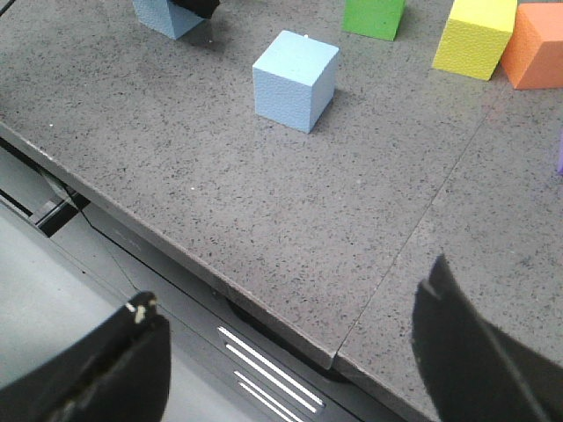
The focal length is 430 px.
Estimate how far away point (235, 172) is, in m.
0.392
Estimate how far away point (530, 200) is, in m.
0.376
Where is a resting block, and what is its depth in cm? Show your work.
Location: (294, 74)
Endpoints: (279, 122), (307, 38)
Apparent span = sqrt((307 - 279)^2 + (122 - 38)^2) = 89 px
Physical span ≈ 8.1 cm
Depth = focal length * physical span / apparent span = 430 * 8.1 / 89 = 39.1 cm
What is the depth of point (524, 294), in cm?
32.8
